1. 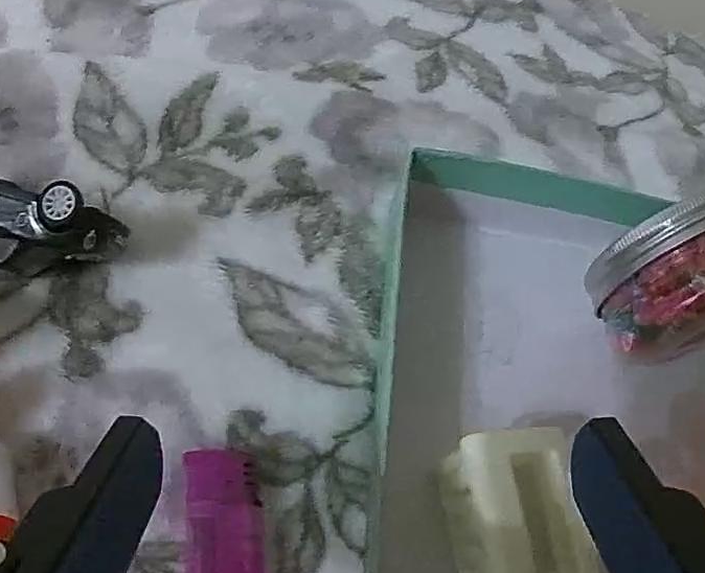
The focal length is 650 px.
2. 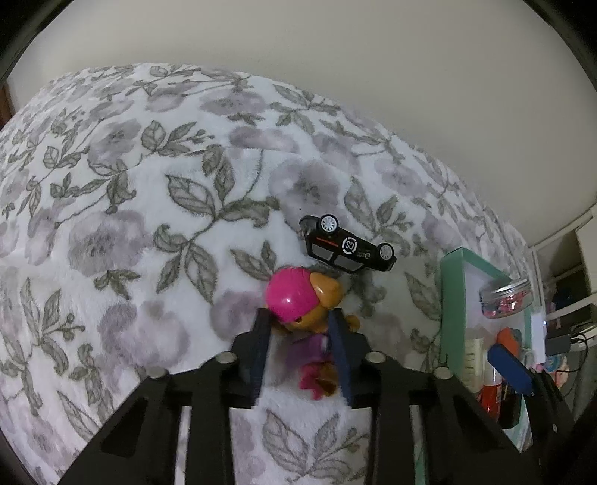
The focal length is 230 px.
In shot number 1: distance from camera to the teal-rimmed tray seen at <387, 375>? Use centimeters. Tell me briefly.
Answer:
16.2 cm.
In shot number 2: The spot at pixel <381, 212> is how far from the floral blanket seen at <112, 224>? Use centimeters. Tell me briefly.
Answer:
~22.9 cm
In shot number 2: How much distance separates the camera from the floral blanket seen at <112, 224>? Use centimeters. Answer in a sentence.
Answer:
It's roughly 12.9 cm from the lens.
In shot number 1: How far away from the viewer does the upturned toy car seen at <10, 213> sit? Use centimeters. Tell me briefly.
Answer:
16.6 cm, roughly.
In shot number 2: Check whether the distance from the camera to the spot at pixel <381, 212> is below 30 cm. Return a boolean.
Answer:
True
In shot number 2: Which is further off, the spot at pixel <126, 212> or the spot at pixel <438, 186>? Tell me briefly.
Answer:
Farther: the spot at pixel <438, 186>
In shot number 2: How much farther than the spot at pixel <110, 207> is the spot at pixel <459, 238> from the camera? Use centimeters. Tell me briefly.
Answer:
10.1 cm, approximately.
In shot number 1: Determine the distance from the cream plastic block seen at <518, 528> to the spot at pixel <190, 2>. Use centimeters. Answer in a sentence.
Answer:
It's about 24.8 cm.
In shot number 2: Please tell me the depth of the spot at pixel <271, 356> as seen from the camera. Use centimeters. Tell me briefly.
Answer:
Estimated at 13.3 cm.
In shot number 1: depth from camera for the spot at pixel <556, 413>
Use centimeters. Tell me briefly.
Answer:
Roughly 19.6 cm from the viewpoint.
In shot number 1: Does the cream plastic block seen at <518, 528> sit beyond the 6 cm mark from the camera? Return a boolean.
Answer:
True
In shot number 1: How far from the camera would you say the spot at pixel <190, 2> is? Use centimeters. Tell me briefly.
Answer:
Roughly 26.4 cm.
